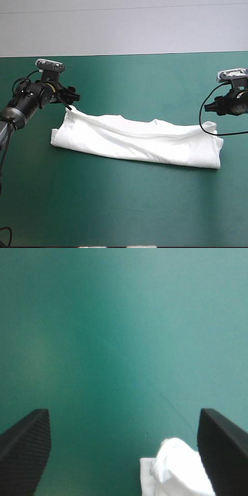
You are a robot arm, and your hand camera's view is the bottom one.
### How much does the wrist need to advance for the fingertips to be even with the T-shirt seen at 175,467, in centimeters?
5.7 centimeters

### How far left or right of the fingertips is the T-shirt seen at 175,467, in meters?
0.039 meters right

